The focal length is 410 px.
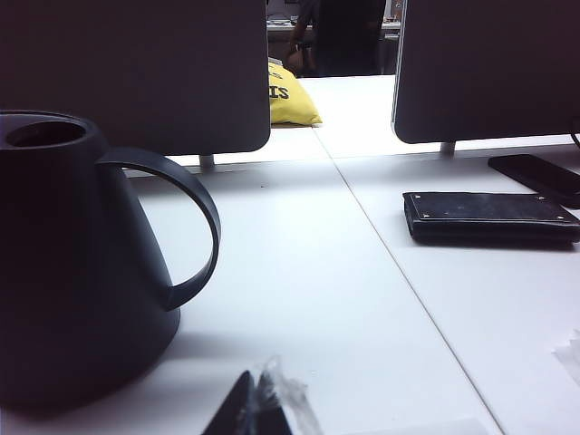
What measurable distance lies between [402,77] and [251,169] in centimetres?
26.9

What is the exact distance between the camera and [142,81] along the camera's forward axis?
56.6cm

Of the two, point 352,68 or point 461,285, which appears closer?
point 461,285

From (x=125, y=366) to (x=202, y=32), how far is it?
0.440 metres

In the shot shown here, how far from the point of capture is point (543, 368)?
299mm

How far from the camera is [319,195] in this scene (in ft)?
1.840

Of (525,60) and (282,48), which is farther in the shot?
(282,48)

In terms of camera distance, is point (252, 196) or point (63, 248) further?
point (252, 196)

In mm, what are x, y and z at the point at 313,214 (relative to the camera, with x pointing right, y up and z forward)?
(22, 2, 513)

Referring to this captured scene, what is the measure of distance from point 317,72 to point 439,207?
2802 mm

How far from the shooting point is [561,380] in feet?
0.949

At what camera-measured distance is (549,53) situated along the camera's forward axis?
62.4cm

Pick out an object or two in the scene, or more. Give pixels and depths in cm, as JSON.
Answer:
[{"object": "black wallet", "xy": [489, 216], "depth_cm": 45.0}]

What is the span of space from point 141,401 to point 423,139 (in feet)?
1.850

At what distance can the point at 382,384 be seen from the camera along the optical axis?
0.947 feet

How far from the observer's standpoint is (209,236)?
1.541 ft

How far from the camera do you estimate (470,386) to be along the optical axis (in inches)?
11.27

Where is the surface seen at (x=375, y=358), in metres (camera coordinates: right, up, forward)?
(0.060, -0.106, 0.309)
